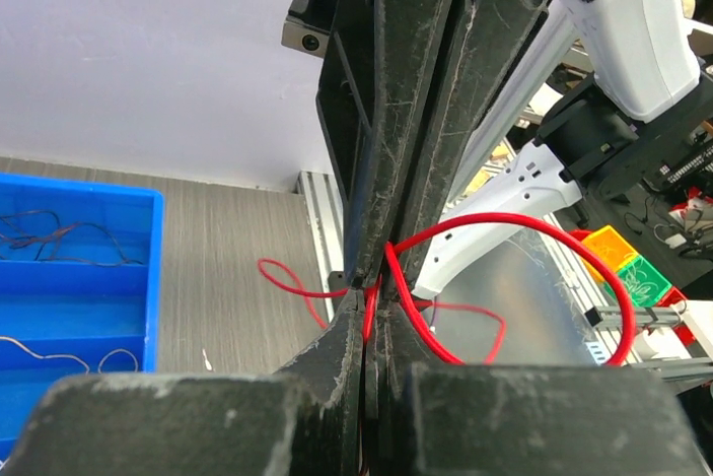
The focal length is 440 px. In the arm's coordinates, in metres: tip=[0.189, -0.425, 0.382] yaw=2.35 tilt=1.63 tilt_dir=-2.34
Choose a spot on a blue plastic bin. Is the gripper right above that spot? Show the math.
Blue plastic bin: at (71, 307)
Where the gripper would land: (370, 298)
Gap right in the picture ~ -0.205 m
Gap up in the picture ~ 0.181 m (measured parallel to the ground, though from here the point appears below the landing spot)
Picture right, in the arm's axes = (cos(yaw), sin(yaw)) = (cos(2.35), sin(2.35)) = (-0.703, 0.711)
Picture up, in the arm's axes = (-sin(yaw), cos(yaw)) = (-0.711, -0.703)
Move = gap right * picture right + gap up * picture up = -0.205 * (-0.703, 0.711) + 0.181 * (-0.711, -0.703) = (0.015, -0.273) m
New position = tip + move = (0.189, -0.425) + (0.015, -0.273) = (0.204, -0.698) m
Distance to move = sqrt(0.015**2 + (-0.273)**2) = 0.273 m
Lined up (within 0.02 m)? 0.273 >= 0.02, so no
